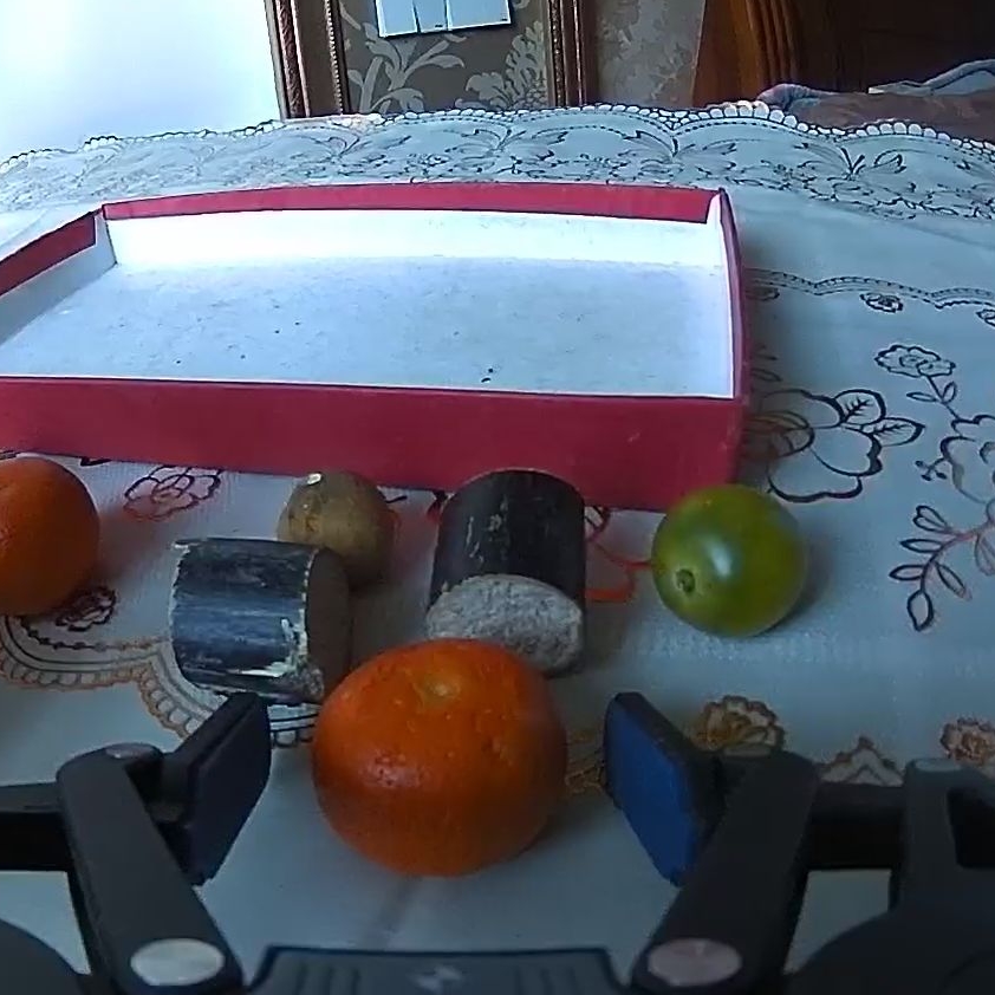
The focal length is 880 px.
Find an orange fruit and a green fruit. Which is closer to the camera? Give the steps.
Orange fruit: pixel (439, 747), depth ~ 13.9 cm
Green fruit: pixel (728, 550), depth ~ 18.0 cm
Comparison: 13.9 < 18.0
Closer: orange fruit
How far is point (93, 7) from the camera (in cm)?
86.9
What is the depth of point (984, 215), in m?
0.44
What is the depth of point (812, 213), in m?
0.43
